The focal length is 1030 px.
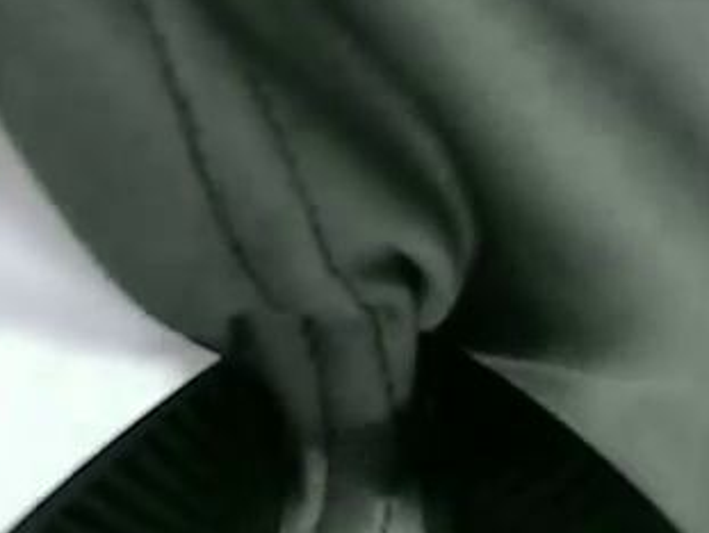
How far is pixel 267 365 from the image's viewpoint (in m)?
0.118

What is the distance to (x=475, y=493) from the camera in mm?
99

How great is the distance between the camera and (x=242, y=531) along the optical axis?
100mm

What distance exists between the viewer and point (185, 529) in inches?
3.80

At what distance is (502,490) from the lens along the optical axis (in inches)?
3.90

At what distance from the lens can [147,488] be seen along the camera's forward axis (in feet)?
0.326

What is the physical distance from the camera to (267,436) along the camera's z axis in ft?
0.366

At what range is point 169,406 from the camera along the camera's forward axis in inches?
4.31
